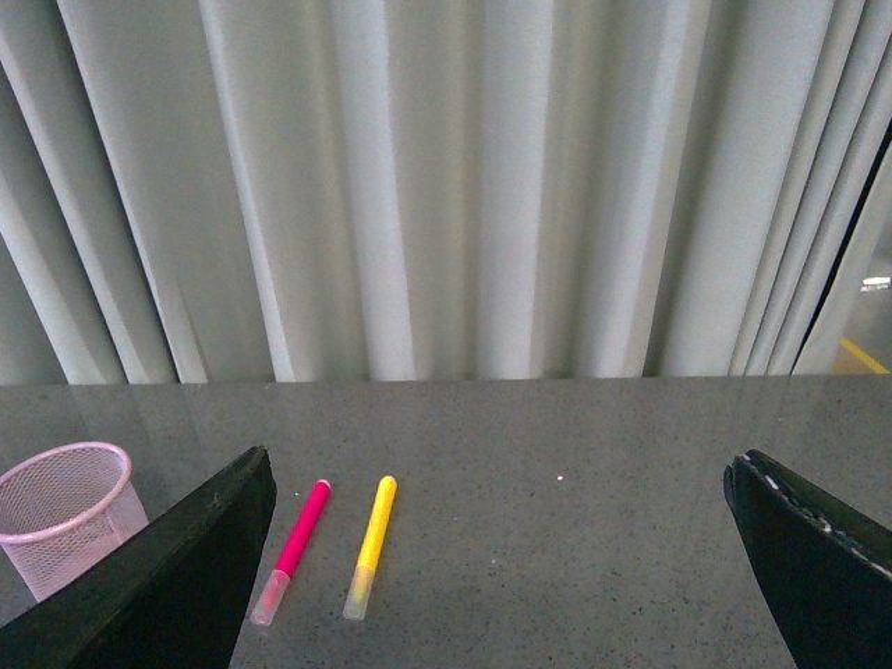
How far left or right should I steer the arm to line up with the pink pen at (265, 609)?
13.6 cm left

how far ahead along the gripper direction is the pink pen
16.5 cm

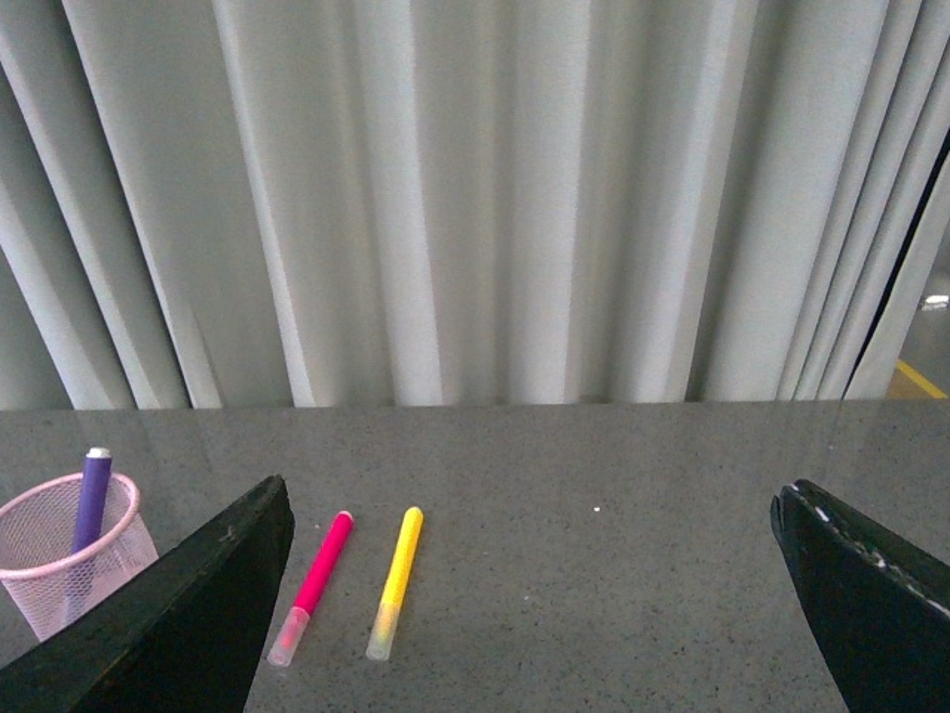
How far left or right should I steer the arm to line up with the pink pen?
12.7 cm left

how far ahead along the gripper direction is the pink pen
21.1 cm

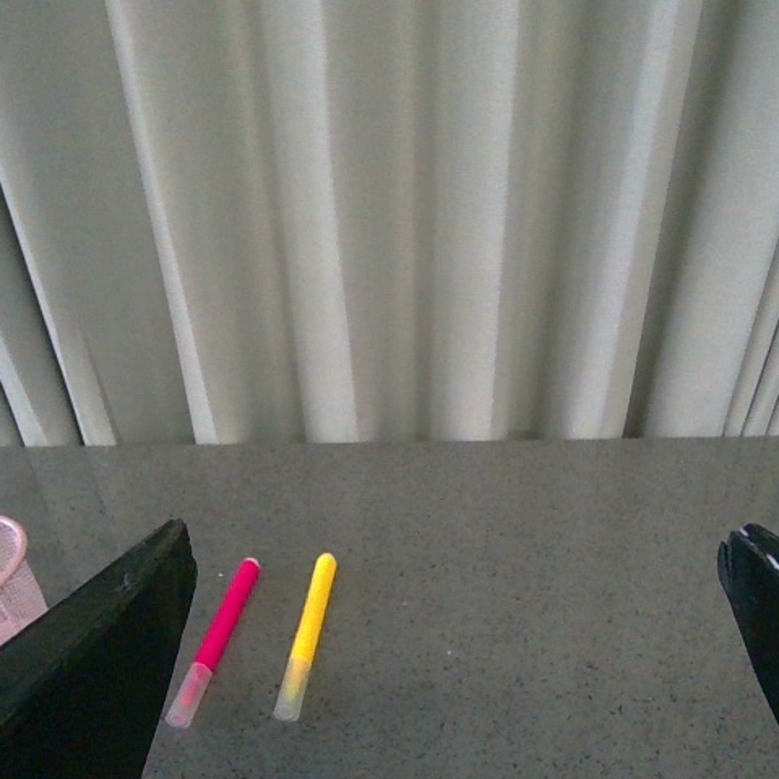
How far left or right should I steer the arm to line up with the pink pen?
13.1 cm left

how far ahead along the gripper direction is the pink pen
19.6 cm

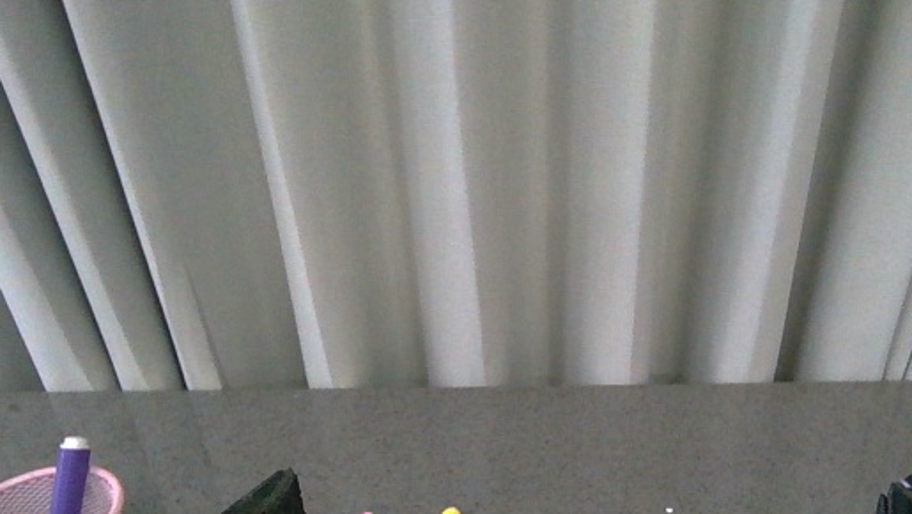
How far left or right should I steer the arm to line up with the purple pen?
26.4 cm left

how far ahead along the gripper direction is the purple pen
22.9 cm

